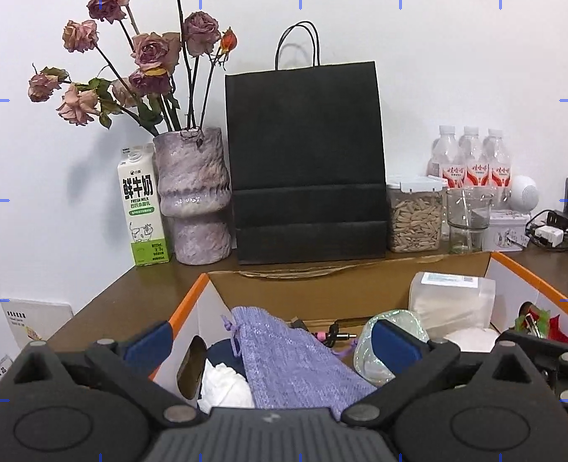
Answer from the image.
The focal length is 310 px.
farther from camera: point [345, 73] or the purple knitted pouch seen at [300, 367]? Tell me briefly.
Point [345, 73].

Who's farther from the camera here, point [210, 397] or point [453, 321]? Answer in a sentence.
Point [453, 321] is the farther one.

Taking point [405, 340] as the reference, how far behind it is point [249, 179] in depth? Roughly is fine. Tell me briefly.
Roughly 41 centimetres farther from the camera.

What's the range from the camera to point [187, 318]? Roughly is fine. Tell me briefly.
Close to 24 centimetres.

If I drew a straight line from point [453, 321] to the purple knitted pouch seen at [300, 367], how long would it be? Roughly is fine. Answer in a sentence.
I'd say 16 centimetres.

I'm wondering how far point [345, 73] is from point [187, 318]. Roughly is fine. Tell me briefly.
Close to 43 centimetres.

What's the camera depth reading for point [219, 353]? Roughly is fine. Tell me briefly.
About 22 centimetres.

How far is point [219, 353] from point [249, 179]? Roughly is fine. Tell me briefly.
34 centimetres or so.

